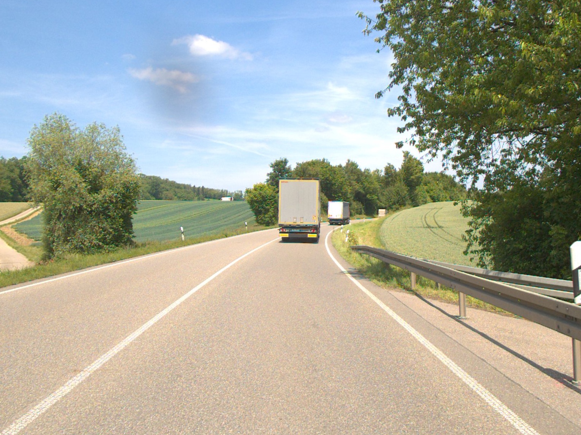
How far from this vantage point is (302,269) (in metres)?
18.8

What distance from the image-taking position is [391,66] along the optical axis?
1408 centimetres

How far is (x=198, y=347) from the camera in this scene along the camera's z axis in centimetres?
724

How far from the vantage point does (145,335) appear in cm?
802

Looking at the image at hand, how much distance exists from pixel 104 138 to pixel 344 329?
34.1 metres

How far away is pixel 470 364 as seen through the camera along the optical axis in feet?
21.7

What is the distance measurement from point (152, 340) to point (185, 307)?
2765 mm

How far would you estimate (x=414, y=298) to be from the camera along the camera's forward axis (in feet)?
39.8

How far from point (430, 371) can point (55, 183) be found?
35.2 meters

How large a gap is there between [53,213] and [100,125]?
6.28 m

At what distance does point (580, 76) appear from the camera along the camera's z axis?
10.8m

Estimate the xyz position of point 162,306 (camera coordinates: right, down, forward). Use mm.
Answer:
(-2197, 1458, 10556)

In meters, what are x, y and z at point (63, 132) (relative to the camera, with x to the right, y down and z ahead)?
(-14.64, -5.21, 39.65)

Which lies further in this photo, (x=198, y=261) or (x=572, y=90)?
(x=198, y=261)

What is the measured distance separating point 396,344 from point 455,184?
12.6 m

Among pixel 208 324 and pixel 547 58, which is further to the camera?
pixel 547 58

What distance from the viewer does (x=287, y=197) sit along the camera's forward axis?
3809cm

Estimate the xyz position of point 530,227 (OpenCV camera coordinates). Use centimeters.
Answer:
(546, 22, 1402)

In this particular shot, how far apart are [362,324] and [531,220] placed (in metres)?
6.57

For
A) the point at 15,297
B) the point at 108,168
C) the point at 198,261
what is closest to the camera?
the point at 15,297

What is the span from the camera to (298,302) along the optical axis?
11.2m

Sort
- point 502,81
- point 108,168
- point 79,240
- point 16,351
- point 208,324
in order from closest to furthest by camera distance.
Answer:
1. point 16,351
2. point 208,324
3. point 502,81
4. point 79,240
5. point 108,168

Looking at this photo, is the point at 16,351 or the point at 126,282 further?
the point at 126,282
